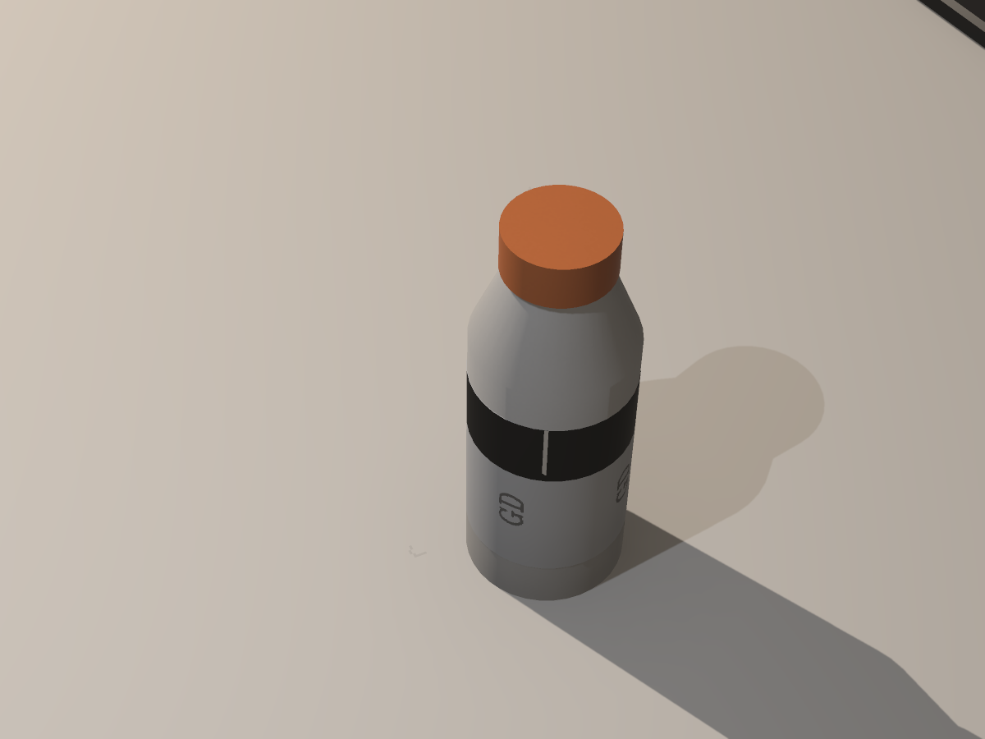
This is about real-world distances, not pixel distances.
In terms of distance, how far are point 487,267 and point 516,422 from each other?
150 millimetres

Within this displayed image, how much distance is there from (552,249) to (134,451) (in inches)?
6.88

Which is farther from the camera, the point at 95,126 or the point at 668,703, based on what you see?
the point at 95,126

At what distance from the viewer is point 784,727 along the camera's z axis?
19.80 inches

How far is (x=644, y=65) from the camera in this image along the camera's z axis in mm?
693

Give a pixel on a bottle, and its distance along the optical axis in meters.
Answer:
(552,398), 0.468 meters

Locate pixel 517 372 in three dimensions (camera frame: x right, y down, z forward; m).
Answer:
(0.006, 0.001, 0.467)

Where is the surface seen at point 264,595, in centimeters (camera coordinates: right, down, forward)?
(-6.4, 6.3, 53.0)

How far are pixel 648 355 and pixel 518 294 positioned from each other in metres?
0.14

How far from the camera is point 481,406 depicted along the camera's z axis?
1.590 ft

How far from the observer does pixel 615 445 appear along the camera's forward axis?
49.1cm

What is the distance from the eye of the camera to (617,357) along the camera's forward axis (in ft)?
1.54

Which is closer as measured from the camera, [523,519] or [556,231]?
[556,231]

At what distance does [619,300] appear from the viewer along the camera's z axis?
0.47 metres

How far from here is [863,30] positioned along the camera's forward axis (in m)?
0.71

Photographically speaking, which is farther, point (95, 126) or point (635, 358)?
point (95, 126)

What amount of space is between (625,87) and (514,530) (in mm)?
231

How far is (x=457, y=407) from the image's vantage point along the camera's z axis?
578mm
